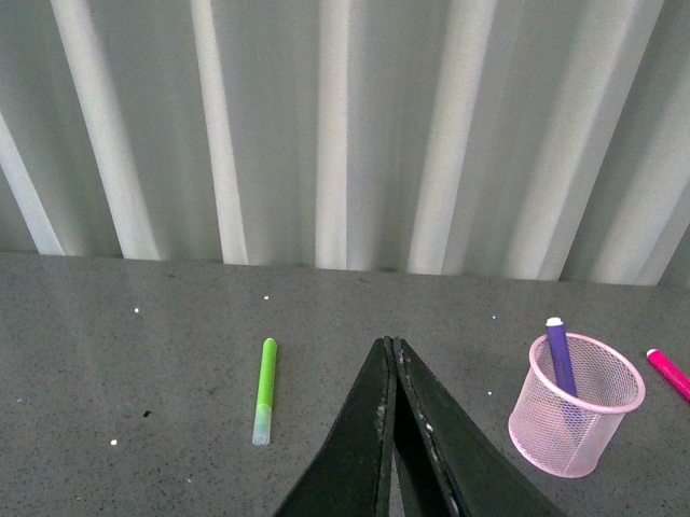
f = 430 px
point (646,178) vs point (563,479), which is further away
Looks like point (646,178).

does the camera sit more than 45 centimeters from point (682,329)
Yes

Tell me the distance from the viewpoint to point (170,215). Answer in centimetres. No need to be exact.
It's roughly 65 centimeters from the lens.

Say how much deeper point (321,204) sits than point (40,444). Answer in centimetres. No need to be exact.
Point (321,204) is 23 centimeters farther back.

